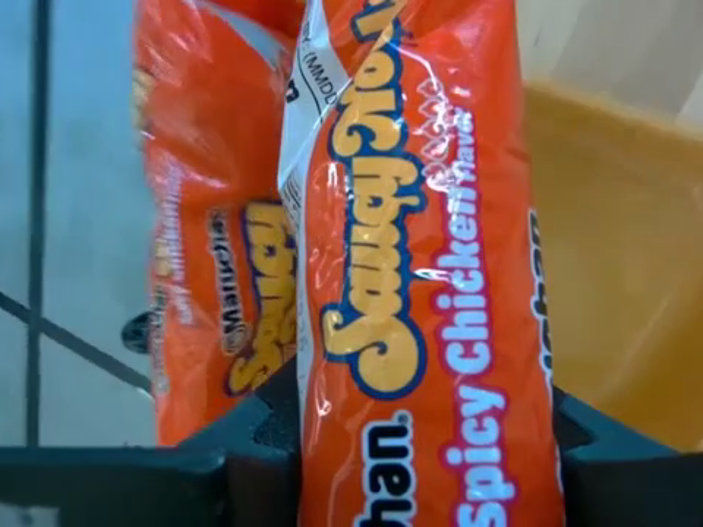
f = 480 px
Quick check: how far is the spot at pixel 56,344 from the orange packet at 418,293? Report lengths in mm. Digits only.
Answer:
1948
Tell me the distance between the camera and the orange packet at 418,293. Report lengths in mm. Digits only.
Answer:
62
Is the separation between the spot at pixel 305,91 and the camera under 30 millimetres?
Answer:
No
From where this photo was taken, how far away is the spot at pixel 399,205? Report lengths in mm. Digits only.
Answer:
65
